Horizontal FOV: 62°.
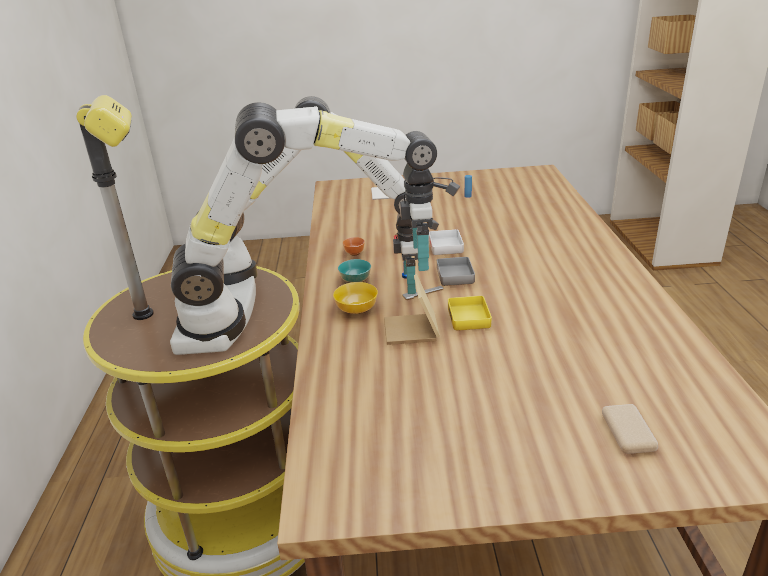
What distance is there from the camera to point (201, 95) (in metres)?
3.79

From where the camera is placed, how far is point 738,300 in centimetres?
330.7

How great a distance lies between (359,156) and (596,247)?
0.98 metres

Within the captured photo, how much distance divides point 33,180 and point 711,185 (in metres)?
3.26

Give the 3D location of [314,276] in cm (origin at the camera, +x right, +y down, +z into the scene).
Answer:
(-23.5, -3.9, 214.4)

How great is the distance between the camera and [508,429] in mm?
1455

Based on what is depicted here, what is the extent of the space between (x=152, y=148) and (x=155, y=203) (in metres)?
0.34

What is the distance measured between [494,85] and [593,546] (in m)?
2.75

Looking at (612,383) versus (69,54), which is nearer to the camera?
(612,383)

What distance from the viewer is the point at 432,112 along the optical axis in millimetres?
3924

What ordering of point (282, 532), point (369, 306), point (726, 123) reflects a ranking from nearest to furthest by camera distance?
point (282, 532)
point (369, 306)
point (726, 123)

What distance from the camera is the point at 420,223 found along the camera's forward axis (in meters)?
1.45

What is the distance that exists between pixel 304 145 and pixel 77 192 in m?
1.98

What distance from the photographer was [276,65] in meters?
3.73

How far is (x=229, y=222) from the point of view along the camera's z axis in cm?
141.3

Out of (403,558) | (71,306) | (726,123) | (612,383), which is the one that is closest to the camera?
(612,383)

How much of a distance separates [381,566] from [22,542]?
1.26 metres

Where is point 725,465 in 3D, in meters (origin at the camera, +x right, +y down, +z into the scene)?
(0.716, 0.372, 1.328)

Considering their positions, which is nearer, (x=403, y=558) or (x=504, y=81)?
(x=403, y=558)

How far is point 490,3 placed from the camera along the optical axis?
363.3cm

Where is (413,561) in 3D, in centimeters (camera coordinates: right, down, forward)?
(9.6, 89.0, 206.0)

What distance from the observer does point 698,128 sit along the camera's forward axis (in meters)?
3.22

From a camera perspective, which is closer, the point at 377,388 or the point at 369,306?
the point at 377,388
